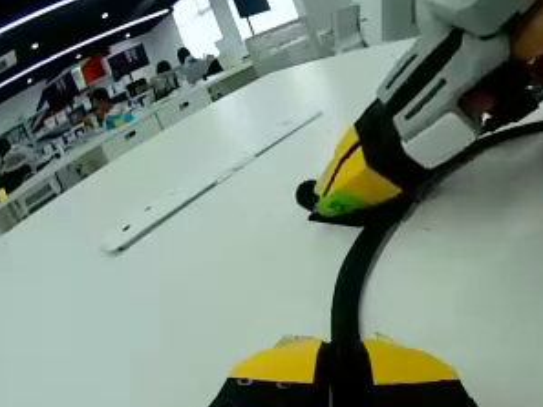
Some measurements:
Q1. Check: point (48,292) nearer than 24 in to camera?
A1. Yes

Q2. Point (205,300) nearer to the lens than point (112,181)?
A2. Yes

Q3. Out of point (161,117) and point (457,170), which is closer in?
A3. Point (457,170)

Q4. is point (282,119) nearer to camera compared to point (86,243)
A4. No

